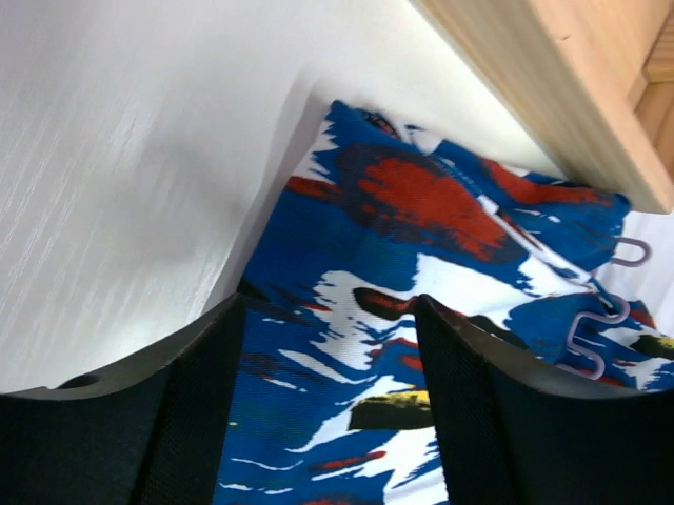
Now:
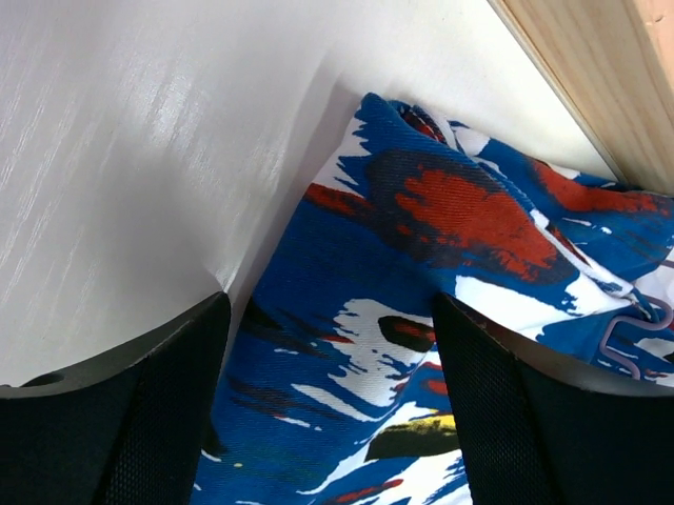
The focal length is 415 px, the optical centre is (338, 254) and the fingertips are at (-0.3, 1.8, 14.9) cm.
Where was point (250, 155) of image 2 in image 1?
[238, 153]
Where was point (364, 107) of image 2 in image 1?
[332, 111]
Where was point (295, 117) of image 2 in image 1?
[276, 121]
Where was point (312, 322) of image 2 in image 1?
[295, 292]
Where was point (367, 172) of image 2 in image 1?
[335, 162]
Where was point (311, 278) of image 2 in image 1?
[293, 254]
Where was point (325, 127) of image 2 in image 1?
[302, 131]
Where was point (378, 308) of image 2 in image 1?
[352, 279]
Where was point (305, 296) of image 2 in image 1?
[289, 270]
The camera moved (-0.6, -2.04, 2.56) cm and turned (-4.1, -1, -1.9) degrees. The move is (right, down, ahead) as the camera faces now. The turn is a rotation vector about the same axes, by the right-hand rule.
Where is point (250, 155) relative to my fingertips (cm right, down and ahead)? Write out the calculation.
Same point in image 1: (238, 153)
Lens distortion: small
Without the rotation = (238, 153) rotated by (4.1, 1, 1.9) degrees = (248, 118)
Parallax in y = 118 - 155 = -37 px
Pixels from centre = 118 - 254 = -136 px
Depth = (focal length × move down - pixels from centre × move ahead) / parallax = (415 × (-2.04) - (-136) × 2.56) / (-37) = (-846.6 - (-348.16)) / (-37) = -498.44 / (-37) = 13.5 cm
Right of the camera = (x - centre x) × depth / focal length = (250 - 338) × 13.5 / 415 = -2.9 cm
Down from the camera = (y - centre y) × depth / focal length = (155 - 254) × 13.5 / 415 = -3.2 cm
From the fingertips = (right, down, depth) - fingertips = (-2.9, -3.2, 13.5) - (-0.3, 1.8, 14.9) = (-2.6, -5.0, -1.4) cm
Would closing now pinch that exact spot? no
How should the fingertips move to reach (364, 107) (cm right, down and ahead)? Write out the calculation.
Same point in image 1: (332, 111)
Lens distortion: small
Without the rotation = (332, 111) rotated by (4.1, 1, 1.9) degrees = (345, 77)
Parallax in y = 77 - 107 = -30 px
Pixels from centre = 77 - 254 = -177 px
Depth = (focal length × move down - pixels from centre × move ahead) / parallax = (415 × (-2.04) - (-177) × 2.56) / (-30) = (-846.6 - (-453.12)) / (-30) = -393.48 / (-30) = 13.1 cm
Right of the camera = (x - centre x) × depth / focal length = (364 - 338) × 13.1 / 415 = 0.8 cm
Down from the camera = (y - centre y) × depth / focal length = (107 - 254) × 13.1 / 415 = -4.6 cm
From the fingertips = (right, down, depth) - fingertips = (0.8, -4.6, 13.1) - (-0.3, 1.8, 14.9) = (1.1, -6.4, -1.8) cm
Would closing now pinch that exact spot? no
